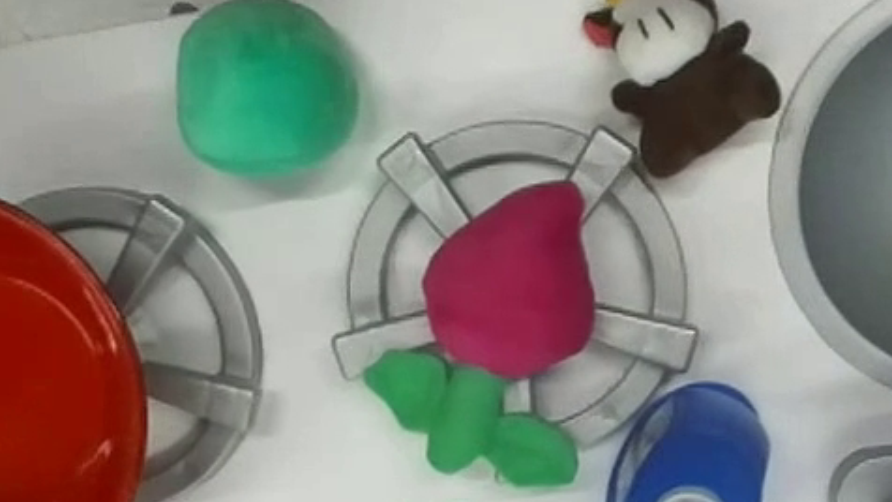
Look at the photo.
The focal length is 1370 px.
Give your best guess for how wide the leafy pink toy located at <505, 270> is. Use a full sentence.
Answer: A grasp on the leafy pink toy located at <505, 270> requires a jaw opening of about 0.061 m.
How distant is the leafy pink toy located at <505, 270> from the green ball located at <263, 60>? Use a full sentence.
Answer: From the green ball located at <263, 60> to the leafy pink toy located at <505, 270> it is 0.112 m.
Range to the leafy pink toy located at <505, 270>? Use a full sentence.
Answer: Seen from the camera, the leafy pink toy located at <505, 270> lies at a depth of 0.472 m.
